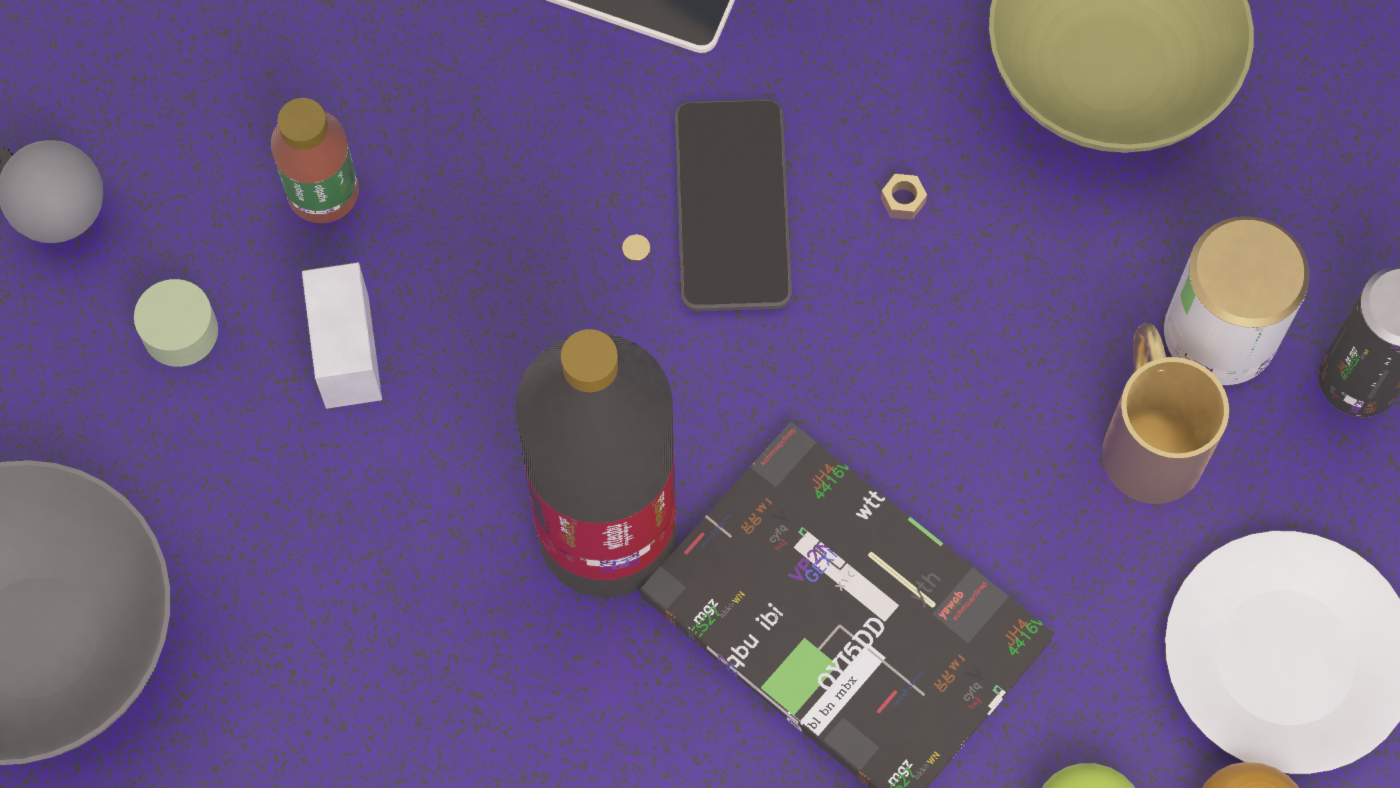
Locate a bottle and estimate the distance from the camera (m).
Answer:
(314,162), 1.806 m

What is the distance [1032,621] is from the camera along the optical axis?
5.808ft

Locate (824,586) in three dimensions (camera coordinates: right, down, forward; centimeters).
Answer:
(7.8, 12.0, 177.8)

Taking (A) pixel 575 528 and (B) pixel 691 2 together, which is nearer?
(A) pixel 575 528

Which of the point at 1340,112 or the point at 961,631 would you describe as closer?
the point at 961,631

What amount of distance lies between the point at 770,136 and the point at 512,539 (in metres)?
0.32

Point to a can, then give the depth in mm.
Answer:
(1237, 298), 1745 mm

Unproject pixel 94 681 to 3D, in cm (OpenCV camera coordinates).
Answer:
(-37.5, 17.8, 176.8)

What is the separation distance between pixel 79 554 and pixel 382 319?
24.6cm

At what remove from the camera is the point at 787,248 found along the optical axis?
1.87m

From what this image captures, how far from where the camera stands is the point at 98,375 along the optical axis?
1845 mm

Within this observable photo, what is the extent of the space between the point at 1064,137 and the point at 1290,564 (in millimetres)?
311

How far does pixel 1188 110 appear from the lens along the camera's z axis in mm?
1892

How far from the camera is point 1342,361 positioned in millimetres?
1782

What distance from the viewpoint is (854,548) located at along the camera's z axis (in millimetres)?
1786

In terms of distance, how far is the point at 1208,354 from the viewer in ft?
5.90

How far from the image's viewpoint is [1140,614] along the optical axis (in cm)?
179.0

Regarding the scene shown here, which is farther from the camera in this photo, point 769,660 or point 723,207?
point 723,207

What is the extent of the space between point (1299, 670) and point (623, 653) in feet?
1.38
